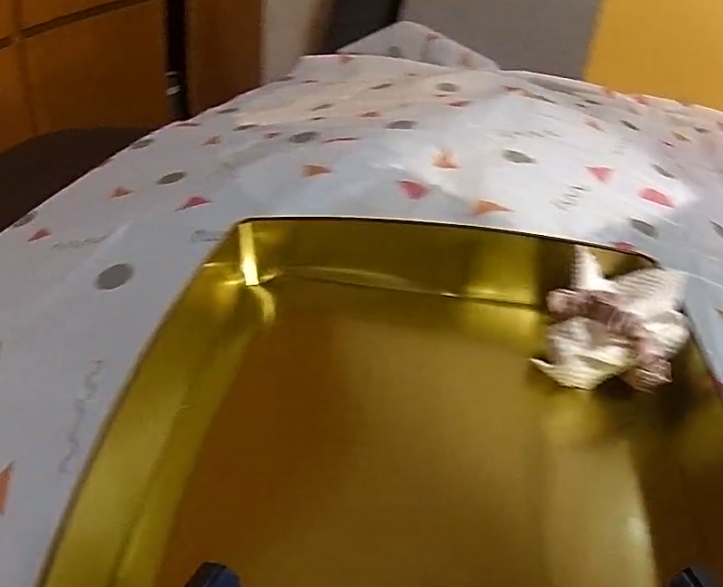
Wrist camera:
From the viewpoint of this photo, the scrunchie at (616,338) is 10.7 inches away.
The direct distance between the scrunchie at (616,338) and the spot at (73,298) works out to 14.8 inches.
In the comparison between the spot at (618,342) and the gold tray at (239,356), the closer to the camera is the spot at (618,342).
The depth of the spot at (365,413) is 11.4 inches.
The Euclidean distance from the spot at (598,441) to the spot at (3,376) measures 14.9 inches.
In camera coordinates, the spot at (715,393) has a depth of 9.0 inches.
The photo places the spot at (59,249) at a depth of 17.9 inches.
